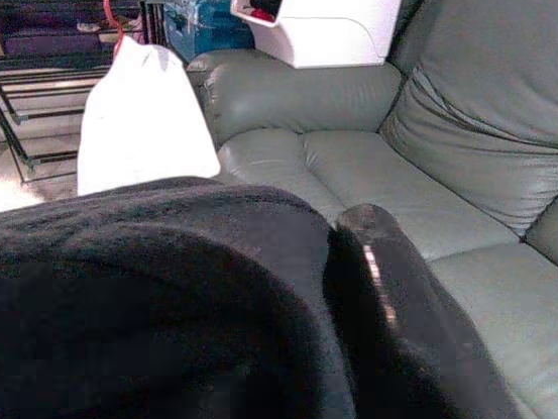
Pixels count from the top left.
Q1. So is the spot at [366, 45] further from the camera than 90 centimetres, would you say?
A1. Yes.

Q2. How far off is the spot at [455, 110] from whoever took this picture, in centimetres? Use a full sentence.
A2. Measured from the camera, the spot at [455, 110] is 97.1 centimetres away.

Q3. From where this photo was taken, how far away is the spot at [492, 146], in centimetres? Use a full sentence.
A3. In camera coordinates, the spot at [492, 146] has a depth of 91.5 centimetres.

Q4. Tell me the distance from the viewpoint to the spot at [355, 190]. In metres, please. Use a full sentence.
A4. The spot at [355, 190] appears at a camera distance of 0.913 metres.

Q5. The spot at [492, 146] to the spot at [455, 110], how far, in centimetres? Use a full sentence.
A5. The estimated distance from the spot at [455, 110] to the spot at [492, 146] is 12.6 centimetres.

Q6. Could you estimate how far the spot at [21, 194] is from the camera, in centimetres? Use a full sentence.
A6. From the viewpoint of this photo, the spot at [21, 194] is 156.5 centimetres away.

